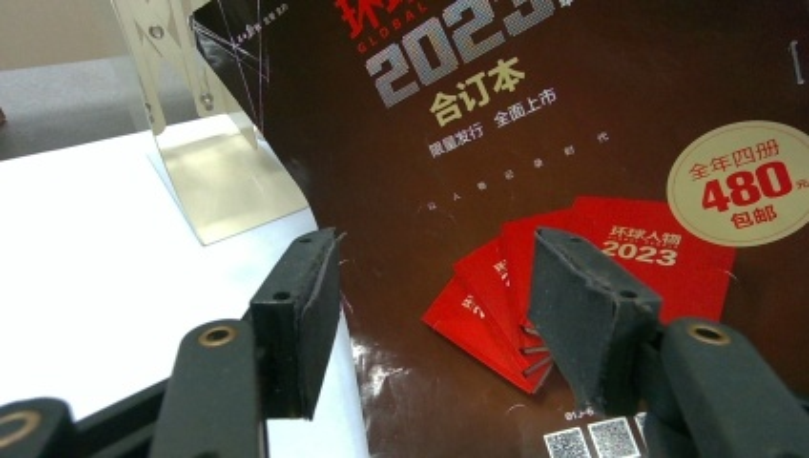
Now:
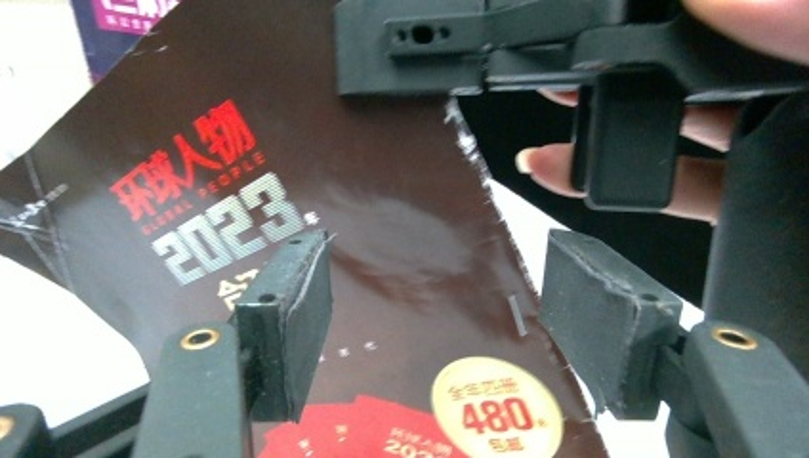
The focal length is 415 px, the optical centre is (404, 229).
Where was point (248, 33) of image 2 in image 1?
out of view
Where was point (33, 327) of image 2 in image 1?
[196, 181]
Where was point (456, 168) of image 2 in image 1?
out of view
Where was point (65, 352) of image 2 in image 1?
[224, 199]
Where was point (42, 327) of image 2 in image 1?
[204, 182]
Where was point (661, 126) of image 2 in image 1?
out of view
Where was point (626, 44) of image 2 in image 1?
out of view
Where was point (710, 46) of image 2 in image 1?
out of view
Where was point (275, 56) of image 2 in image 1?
out of view
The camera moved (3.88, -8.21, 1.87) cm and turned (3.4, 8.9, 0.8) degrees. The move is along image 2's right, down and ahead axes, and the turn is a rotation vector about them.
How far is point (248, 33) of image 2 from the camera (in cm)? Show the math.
In image 1: out of view, so can't triangulate
Depth by eye ≈ 9.9 cm
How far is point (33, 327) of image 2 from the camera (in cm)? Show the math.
In image 1: (196, 181)
Lens distortion: small
Corrected for the turn = (196, 181) rotated by (-3.4, -8.9, -0.8) degrees = (109, 206)
Shift in y = 206 − 327 = -121 px
Pixels from centre = 206 − 229 = -23 px
Depth = (focal length × move down − pixels from centre × move ahead) ÷ shift = (415 × (-8.21) − (-23) × 1.87) ÷ (-121) = (-3407.15 − (-43.01)) ÷ (-121) = -3364.14 ÷ (-121) = 27.8 cm
